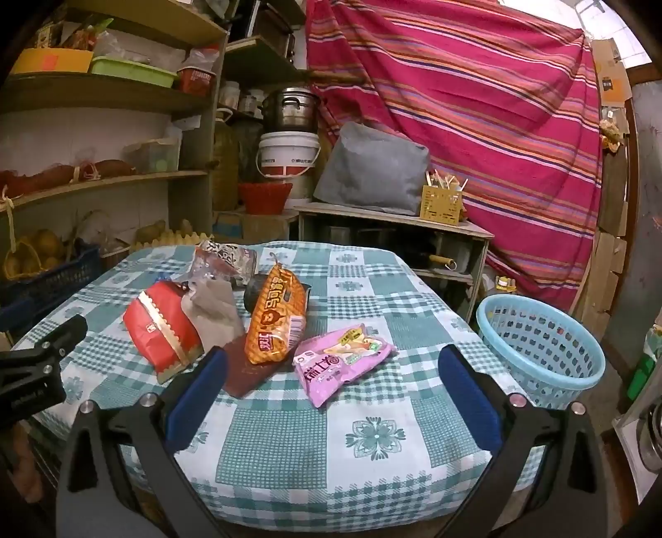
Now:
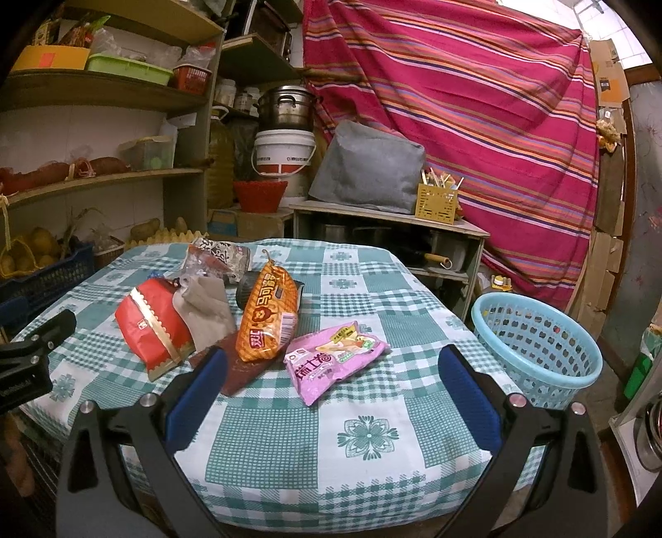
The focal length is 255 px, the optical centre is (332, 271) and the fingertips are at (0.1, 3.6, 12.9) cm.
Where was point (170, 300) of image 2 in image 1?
[178, 303]
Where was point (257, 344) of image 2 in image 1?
[266, 347]
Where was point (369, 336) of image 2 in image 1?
[376, 338]
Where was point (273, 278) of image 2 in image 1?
[281, 281]
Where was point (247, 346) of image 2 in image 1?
[256, 349]
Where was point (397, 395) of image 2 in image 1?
[404, 396]
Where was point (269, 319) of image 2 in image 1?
[277, 322]
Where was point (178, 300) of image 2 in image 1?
[186, 303]
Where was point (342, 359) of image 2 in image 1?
[350, 361]
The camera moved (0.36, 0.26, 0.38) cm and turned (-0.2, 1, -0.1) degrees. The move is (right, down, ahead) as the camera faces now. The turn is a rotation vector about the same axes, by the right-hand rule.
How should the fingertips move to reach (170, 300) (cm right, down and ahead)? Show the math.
In image 1: (178, 303)
Lens distortion: too large to triangulate
Depth: about 23.6 cm
Right of the camera: about -17.6 cm
Down from the camera: about 3.1 cm
Offset = (right, down, depth) - fingertips = (-17.6, 3.1, 23.6) - (0.1, 3.6, 12.9) = (-17.7, -0.5, 10.7) cm
Between the fingers? no
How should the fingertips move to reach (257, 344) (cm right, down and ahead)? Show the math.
In image 1: (266, 347)
Lens distortion: small
Without the rotation = (266, 347) rotated by (0.2, -1, 0.1) degrees = (261, 346)
Disparity in x = 261 - 257 = 4 px, too small to triangulate
Depth: about 23.2 cm
Right of the camera: about -7.2 cm
Down from the camera: about 7.0 cm
Offset = (right, down, depth) - fingertips = (-7.2, 7.0, 23.2) - (0.1, 3.6, 12.9) = (-7.3, 3.4, 10.3) cm
Between the fingers? no
